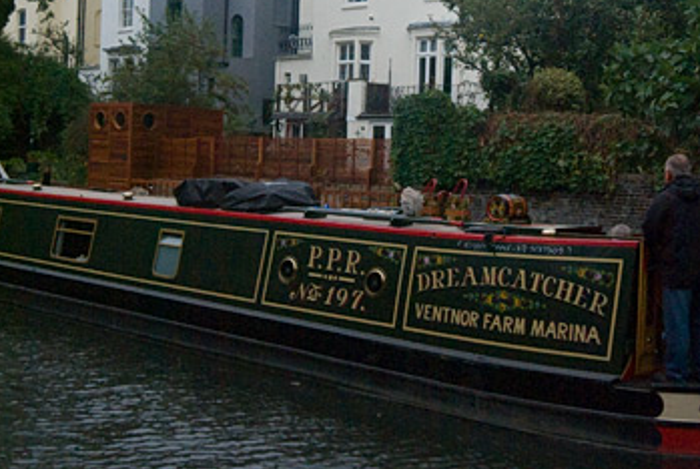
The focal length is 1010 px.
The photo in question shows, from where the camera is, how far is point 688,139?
14.8m

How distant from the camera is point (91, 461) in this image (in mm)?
7670

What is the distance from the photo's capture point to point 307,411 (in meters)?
9.09

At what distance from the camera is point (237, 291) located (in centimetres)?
1096

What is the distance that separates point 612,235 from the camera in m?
8.04

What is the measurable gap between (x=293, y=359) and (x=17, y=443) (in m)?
3.02

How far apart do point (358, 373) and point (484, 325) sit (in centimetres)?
157

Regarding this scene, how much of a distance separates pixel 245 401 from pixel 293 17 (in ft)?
90.6

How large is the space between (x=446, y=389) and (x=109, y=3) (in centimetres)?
3401

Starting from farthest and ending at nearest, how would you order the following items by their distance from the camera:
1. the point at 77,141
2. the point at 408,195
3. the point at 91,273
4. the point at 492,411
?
the point at 77,141
the point at 91,273
the point at 408,195
the point at 492,411

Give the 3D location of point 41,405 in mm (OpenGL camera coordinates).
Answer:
(-2694, -1493, -9131)

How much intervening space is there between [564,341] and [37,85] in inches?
1017

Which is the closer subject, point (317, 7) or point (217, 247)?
point (217, 247)

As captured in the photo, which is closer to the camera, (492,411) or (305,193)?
(492,411)

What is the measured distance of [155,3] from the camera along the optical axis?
37125 millimetres

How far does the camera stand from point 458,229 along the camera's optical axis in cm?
933

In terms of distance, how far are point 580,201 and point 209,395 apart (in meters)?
10.0

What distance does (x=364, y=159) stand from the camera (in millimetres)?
22554

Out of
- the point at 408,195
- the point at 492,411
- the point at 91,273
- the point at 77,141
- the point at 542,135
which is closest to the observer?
the point at 492,411

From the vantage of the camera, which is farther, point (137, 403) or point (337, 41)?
point (337, 41)

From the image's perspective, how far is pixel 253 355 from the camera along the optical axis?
1069cm

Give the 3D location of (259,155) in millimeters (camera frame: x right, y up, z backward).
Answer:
(-2170, 1924, -24621)

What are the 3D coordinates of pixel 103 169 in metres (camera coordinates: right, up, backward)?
(-6.00, 1.60, -25.07)
